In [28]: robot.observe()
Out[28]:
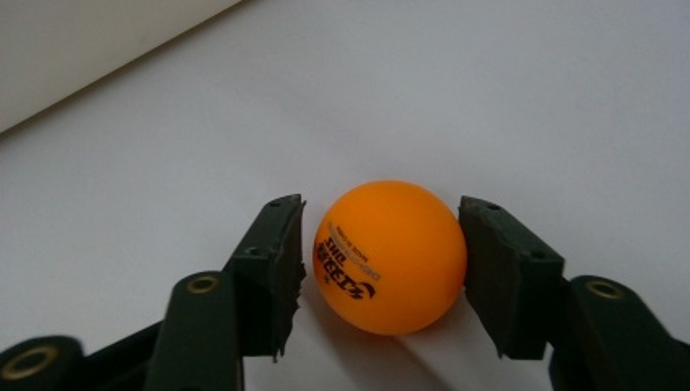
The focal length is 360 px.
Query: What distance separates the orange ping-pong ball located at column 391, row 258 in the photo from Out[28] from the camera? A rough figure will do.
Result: Maybe 7 centimeters.
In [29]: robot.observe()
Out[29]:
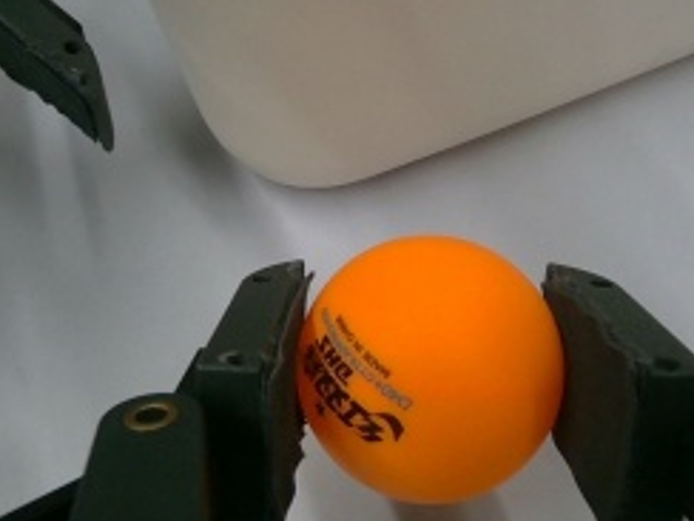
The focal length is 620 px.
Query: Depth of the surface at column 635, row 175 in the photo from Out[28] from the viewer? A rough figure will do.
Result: Somewhere near 13 centimeters.
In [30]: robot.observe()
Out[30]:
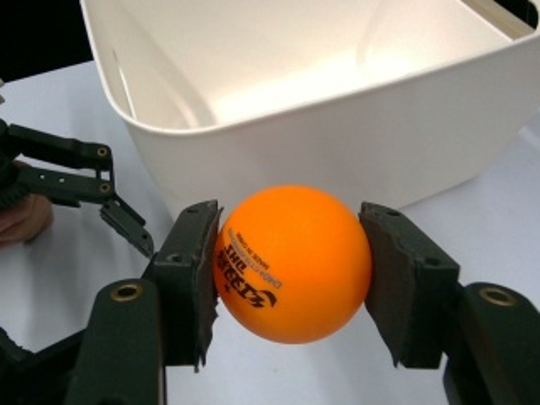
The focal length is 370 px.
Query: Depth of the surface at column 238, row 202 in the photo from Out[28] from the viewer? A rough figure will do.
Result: The surface at column 238, row 202 in the photo from Out[28] sits about 13 centimeters away.
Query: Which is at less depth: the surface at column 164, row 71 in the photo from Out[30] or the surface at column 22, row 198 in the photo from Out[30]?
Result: It's the surface at column 22, row 198 in the photo from Out[30].
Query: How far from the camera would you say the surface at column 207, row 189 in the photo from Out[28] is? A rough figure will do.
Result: Approximately 13 centimeters.
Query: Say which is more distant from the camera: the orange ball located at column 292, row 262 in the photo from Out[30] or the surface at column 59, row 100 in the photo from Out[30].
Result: I'd go with the surface at column 59, row 100 in the photo from Out[30].
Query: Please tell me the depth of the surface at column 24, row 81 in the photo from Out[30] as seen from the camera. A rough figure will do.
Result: 35 centimeters, roughly.
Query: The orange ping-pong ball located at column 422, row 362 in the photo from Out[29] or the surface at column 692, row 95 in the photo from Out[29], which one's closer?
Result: The orange ping-pong ball located at column 422, row 362 in the photo from Out[29], by the look of it.
